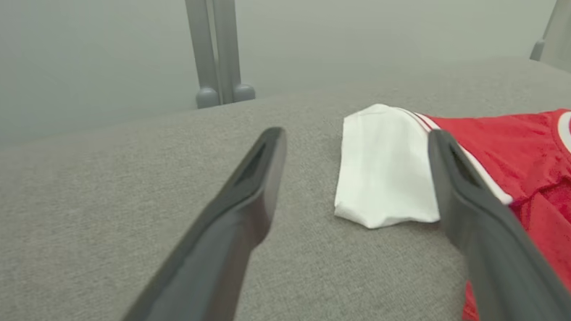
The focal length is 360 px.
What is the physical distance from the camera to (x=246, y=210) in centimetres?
8.2

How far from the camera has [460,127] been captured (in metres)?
0.296

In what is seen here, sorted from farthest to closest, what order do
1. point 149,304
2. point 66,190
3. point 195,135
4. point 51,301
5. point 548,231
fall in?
1. point 195,135
2. point 66,190
3. point 51,301
4. point 548,231
5. point 149,304

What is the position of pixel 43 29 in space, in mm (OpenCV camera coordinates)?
(-358, -197, 561)

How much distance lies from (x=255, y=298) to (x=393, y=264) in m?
0.090

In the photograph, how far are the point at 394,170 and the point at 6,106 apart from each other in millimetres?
625

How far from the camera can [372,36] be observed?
741 mm

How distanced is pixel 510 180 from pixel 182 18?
56.8 centimetres

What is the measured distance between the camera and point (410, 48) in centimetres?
79.7

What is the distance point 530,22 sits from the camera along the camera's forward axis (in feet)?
2.874

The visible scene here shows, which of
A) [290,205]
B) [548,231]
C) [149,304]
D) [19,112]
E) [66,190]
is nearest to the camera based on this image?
[149,304]

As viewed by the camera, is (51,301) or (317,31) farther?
(317,31)

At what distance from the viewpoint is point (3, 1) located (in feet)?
1.720

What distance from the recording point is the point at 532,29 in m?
0.896

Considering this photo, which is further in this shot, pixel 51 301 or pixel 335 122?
pixel 335 122

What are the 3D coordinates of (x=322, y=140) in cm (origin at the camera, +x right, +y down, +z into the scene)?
(3.7, -2.0, 34.8)

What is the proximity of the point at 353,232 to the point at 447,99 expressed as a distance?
255 millimetres

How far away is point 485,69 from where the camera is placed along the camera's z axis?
502mm

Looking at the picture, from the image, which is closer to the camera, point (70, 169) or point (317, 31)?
point (70, 169)

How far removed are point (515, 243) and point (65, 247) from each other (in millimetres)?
275

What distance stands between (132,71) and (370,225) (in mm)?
540

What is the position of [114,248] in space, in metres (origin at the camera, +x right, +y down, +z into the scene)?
(-0.110, 0.057, 0.259)

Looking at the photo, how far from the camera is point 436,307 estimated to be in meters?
0.215
